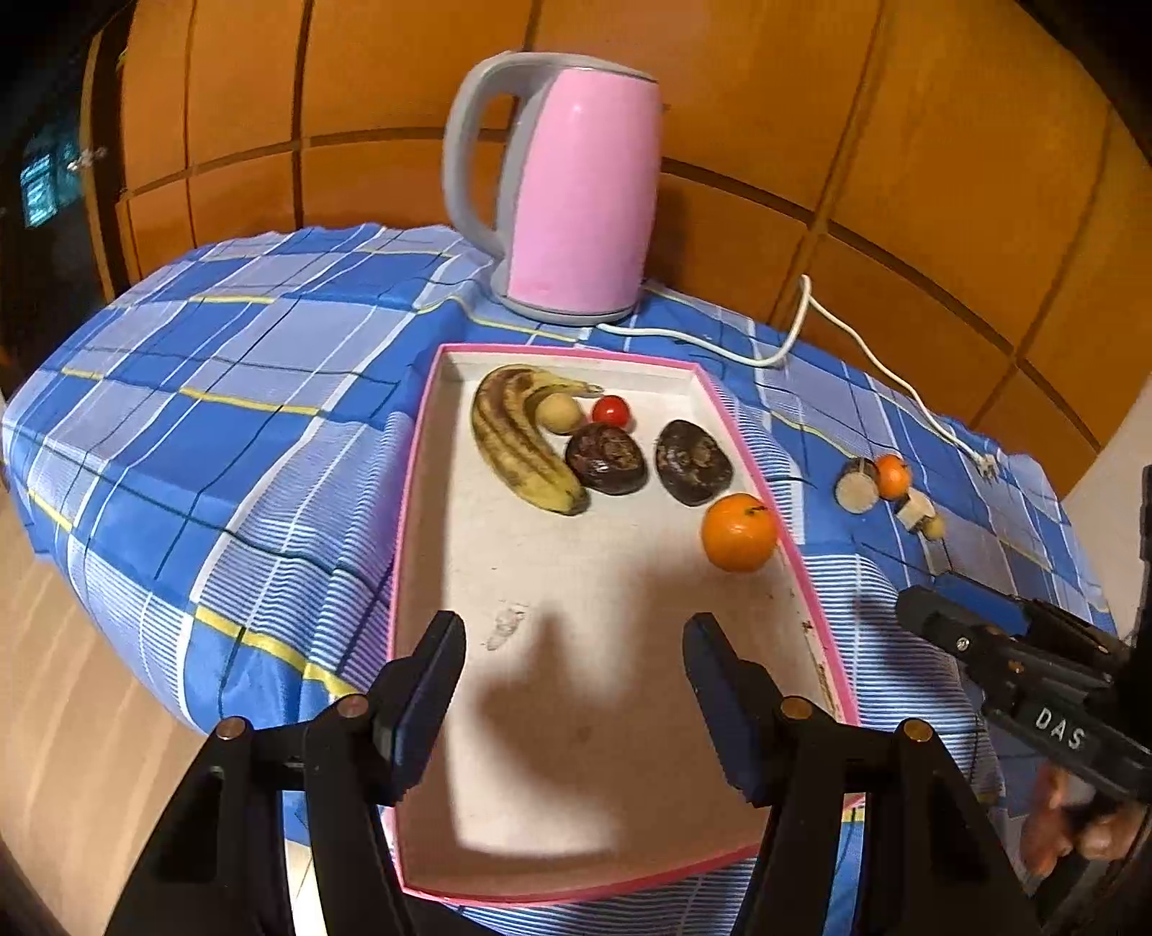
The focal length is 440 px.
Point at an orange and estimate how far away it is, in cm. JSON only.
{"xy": [738, 531], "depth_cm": 20.2}
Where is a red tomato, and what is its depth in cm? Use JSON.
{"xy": [610, 411], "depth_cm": 26.1}
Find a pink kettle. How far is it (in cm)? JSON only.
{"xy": [582, 157], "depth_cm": 25.6}
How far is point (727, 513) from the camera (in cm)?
20.6
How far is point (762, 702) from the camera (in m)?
0.077
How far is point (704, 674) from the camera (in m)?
0.096
